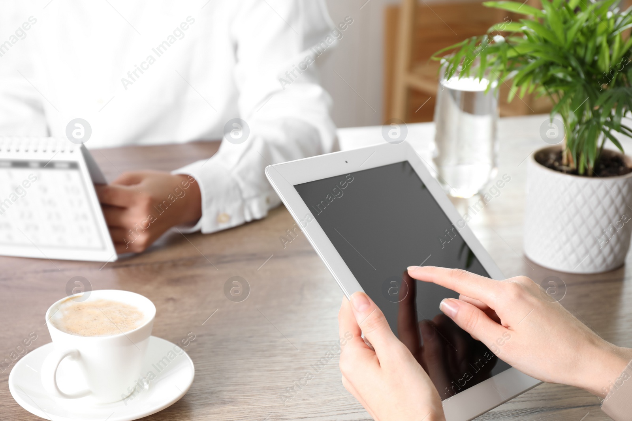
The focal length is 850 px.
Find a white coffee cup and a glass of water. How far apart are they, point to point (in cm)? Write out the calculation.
White coffee cup: at (98, 354), depth ≈ 57.4 cm
Glass of water: at (465, 134), depth ≈ 92.2 cm
Difference in the image plane ≈ 35.9 cm
Depth difference = 92.2 − 57.4 = 34.8 cm
Distance = √(difference in the image plane² + depth difference²) = √(35.9² + 34.8²) = 50.0 cm
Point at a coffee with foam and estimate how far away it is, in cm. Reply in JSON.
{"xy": [96, 317], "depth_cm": 60.0}
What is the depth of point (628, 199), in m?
0.766
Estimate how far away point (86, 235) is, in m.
0.788
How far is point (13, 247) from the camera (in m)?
0.798
